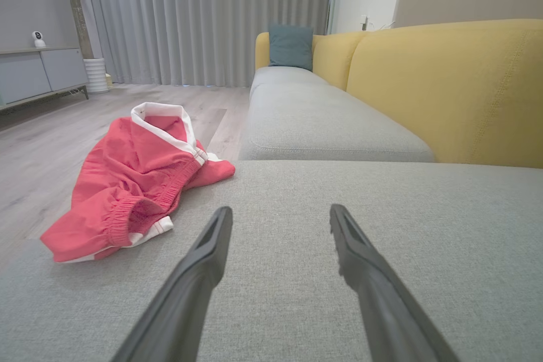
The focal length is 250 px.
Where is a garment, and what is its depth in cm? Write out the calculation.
Location: (133, 183)
Endpoints: (52, 253), (193, 130)
Size in pixels = sqrt((193 - 52)^2 + (253 - 130)^2) = 187 px
Actual size: about 22.4 cm
Distance from the camera = focal length * actual size / size in pixels = 250 * 22.4 / 187 = 29.9 cm
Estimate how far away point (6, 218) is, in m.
0.871
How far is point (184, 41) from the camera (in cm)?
323.7
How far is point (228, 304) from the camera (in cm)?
21.4
